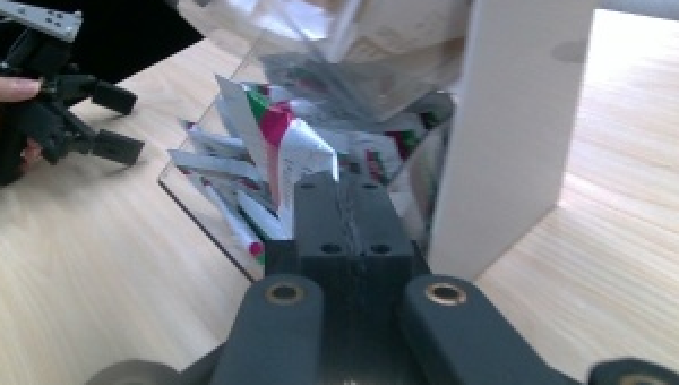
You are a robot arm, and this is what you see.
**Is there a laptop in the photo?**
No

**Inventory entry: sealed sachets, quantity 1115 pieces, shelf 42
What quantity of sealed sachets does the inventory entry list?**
The entry lists 1115 pieces of sealed sachets.

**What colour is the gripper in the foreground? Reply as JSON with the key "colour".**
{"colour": "black"}

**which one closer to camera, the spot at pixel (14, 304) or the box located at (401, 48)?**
The box located at (401, 48) is the nearer one.

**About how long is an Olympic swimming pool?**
50 metres

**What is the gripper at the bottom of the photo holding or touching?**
A small white packet

